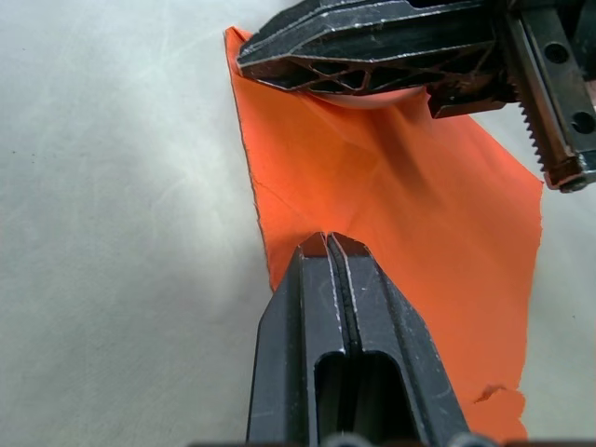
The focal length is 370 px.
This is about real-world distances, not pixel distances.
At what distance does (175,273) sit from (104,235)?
0.73 inches

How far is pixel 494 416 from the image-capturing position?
11.2 centimetres

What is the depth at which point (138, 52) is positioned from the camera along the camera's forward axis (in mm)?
106

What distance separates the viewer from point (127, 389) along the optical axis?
76 millimetres

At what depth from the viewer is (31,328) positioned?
7.2 cm

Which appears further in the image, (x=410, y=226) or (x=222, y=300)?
(x=410, y=226)

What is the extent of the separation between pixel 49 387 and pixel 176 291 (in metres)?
0.030

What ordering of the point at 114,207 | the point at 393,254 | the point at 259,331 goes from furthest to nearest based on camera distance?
the point at 393,254
the point at 114,207
the point at 259,331

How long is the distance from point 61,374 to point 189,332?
0.026 meters

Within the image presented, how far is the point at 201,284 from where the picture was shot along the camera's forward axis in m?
0.090

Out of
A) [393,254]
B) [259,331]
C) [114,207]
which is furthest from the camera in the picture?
[393,254]

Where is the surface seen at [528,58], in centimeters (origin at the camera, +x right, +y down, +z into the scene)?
(6.3, -4.5, 9.9)

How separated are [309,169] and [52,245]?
0.073m

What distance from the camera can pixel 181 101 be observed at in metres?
0.107

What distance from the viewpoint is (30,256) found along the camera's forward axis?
0.077 meters

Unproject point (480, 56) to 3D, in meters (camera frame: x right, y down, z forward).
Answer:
(0.056, -0.051, 0.111)

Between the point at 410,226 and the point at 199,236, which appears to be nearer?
the point at 199,236

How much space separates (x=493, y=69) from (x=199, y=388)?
0.416ft

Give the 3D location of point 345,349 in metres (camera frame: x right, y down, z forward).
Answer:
(0.008, 0.020, 0.059)

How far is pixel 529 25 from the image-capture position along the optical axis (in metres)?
0.099

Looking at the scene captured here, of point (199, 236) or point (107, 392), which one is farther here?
point (199, 236)

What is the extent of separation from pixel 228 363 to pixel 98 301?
33 mm

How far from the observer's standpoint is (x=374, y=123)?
0.142 m
